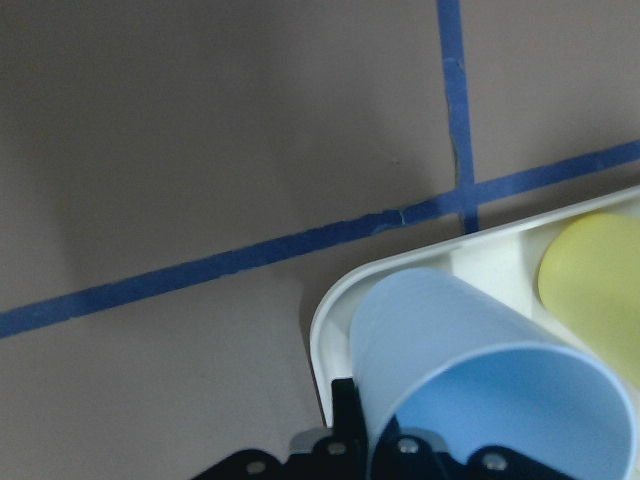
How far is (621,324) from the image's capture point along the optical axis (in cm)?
18.0

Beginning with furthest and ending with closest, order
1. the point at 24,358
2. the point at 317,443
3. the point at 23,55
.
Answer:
the point at 24,358 → the point at 23,55 → the point at 317,443

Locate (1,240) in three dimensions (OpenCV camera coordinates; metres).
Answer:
(-0.119, 0.001, 0.169)

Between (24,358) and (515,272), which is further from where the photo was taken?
(515,272)

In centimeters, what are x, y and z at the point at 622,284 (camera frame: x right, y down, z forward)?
(11.6, 1.8, 18.3)

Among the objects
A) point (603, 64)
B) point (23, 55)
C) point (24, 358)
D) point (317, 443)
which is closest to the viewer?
point (317, 443)

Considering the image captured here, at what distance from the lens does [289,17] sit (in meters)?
0.171

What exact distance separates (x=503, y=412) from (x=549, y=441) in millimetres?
20

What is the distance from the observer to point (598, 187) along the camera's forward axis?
0.757 ft

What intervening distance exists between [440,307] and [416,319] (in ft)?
0.037

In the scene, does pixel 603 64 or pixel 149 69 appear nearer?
pixel 149 69

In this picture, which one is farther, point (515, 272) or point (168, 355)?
point (515, 272)

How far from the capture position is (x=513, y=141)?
21.1cm

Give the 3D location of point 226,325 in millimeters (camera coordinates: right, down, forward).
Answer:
(-44, 37, 201)

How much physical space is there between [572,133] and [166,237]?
0.187m

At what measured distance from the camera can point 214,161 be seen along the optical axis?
0.591ft

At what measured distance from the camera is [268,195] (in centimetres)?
19.0

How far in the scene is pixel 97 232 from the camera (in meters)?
0.177

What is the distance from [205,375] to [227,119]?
0.111 meters

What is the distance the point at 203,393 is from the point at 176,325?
0.036 meters

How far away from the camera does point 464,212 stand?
0.215 meters

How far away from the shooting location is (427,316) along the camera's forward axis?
15.7cm

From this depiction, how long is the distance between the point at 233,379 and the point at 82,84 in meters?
0.133
